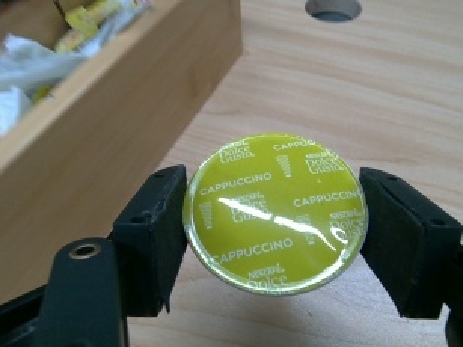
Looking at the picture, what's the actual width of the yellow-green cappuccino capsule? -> About 0.047 m across.
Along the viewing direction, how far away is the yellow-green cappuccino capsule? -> About 0.082 m.
